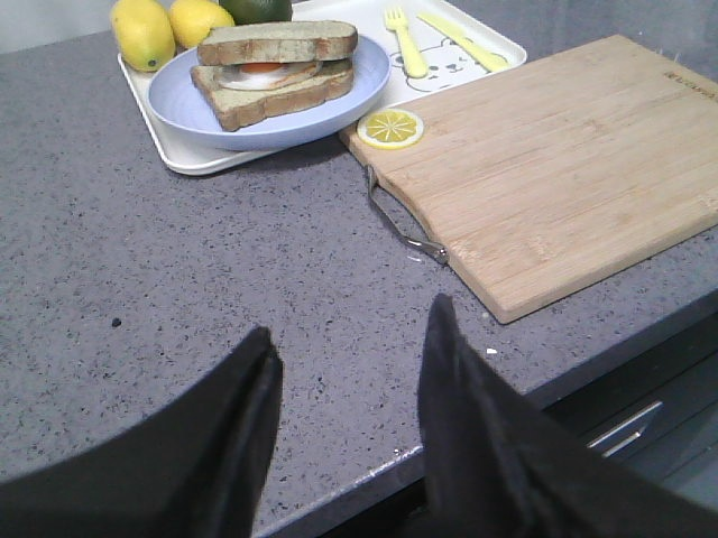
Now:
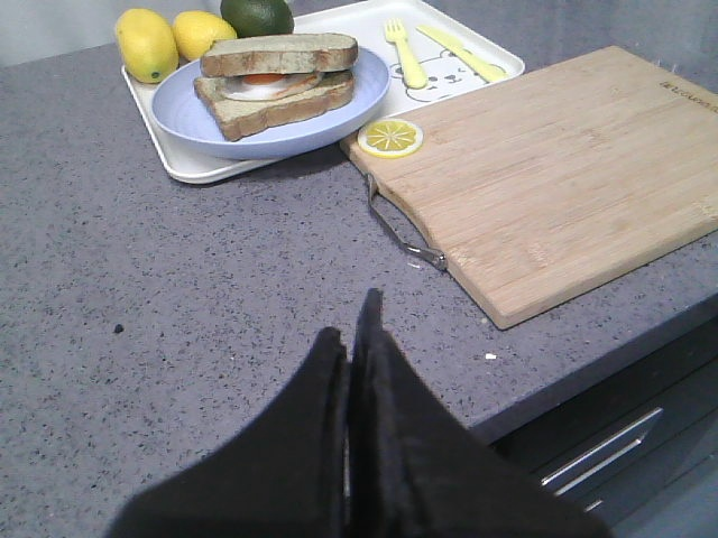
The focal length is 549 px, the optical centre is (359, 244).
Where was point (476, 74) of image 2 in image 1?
[477, 63]
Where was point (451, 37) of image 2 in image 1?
[452, 25]
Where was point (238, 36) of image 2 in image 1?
[235, 23]
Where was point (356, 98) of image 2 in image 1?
[355, 87]
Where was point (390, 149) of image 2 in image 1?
[391, 140]
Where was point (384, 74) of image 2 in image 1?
[384, 63]
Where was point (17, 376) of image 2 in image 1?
[14, 370]
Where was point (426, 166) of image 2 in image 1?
[427, 157]
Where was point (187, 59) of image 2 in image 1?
[184, 47]
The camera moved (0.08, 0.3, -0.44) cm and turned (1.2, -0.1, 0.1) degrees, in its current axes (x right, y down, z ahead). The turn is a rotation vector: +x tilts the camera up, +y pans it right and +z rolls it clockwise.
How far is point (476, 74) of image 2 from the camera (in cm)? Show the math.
In image 1: (477, 63)
Lens distortion: small
With the camera's turn undone = (477, 63) rotated by (-1.2, 0.1, -0.1) degrees = (477, 75)
Shift in x = 477 - 476 = 1 px, too small to triangulate
Depth ≈ 58.7 cm
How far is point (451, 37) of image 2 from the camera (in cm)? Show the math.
In image 1: (452, 25)
Lens distortion: small
With the camera's turn undone = (452, 25) rotated by (-1.2, 0.1, -0.1) degrees = (452, 38)
Shift in x = 452 - 451 = 1 px, too small to triangulate
Depth ≈ 65.1 cm
